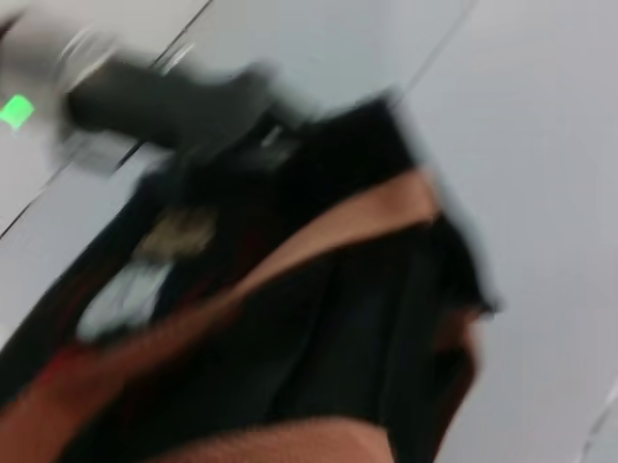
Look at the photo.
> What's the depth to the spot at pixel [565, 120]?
About 73.2 cm
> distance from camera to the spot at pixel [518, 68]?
About 77.4 cm
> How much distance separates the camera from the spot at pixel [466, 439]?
About 63.1 cm
